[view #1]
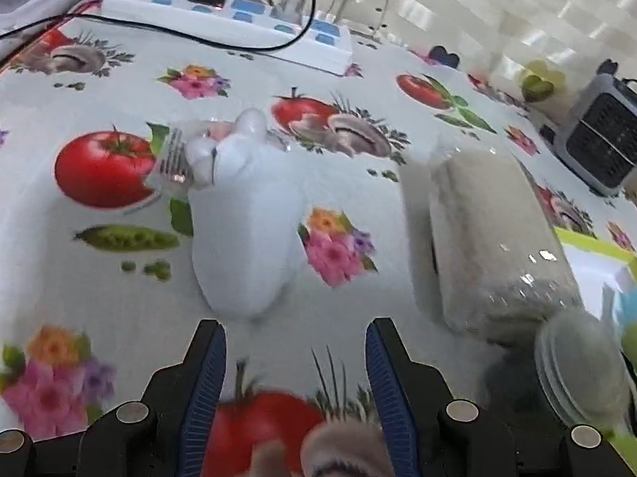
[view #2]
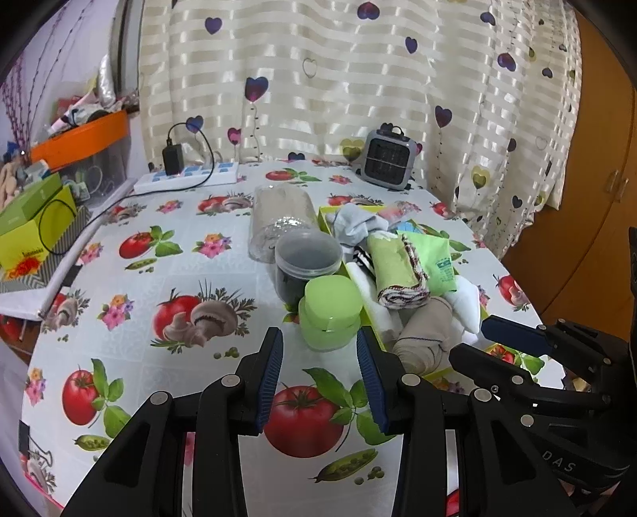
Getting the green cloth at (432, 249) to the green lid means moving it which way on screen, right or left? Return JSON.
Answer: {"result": "left"}
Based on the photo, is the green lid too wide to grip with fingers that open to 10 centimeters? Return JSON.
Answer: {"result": false}
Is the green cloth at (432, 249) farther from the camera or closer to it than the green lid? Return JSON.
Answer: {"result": "farther"}
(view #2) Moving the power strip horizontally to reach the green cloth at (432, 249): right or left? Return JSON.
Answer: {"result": "right"}
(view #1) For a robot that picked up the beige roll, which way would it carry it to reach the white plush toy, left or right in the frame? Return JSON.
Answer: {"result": "left"}
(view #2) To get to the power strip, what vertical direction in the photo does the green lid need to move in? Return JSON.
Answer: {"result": "up"}
